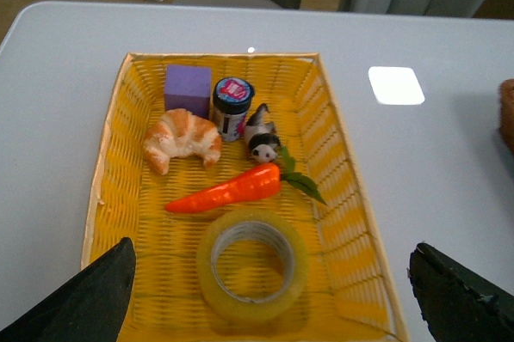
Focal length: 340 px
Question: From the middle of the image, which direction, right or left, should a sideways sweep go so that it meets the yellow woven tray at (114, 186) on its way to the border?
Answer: left

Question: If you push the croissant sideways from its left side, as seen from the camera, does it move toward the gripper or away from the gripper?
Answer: toward the gripper

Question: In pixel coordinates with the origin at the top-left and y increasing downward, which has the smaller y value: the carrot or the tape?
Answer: the carrot

